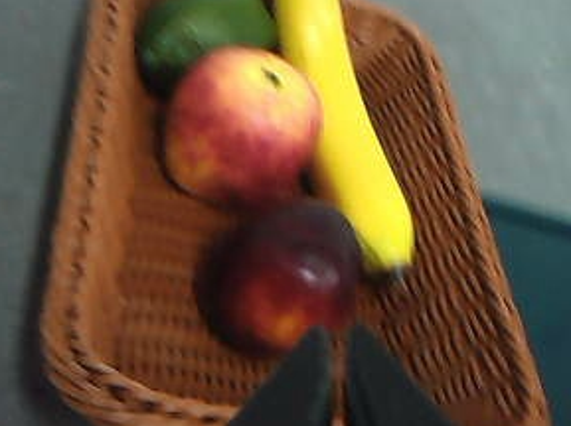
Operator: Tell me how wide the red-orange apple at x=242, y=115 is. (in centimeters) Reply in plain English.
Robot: 6.7 cm or so.
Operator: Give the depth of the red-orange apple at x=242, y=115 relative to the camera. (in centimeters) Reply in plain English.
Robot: It's about 38.4 cm away.
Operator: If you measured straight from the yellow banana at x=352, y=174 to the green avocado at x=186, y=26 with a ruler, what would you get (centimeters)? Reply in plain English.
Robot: Around 10.8 cm.
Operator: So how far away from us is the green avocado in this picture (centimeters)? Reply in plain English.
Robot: The camera is 43.3 cm from the green avocado.
